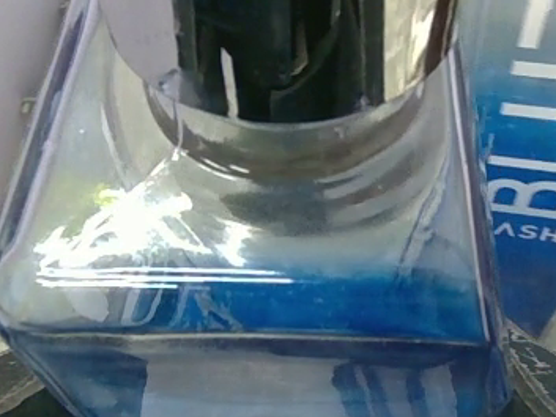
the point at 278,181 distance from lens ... 0.071 metres.
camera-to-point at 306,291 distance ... 0.067 metres.
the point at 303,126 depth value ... 0.063 metres.
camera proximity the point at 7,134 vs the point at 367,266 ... The point at 367,266.
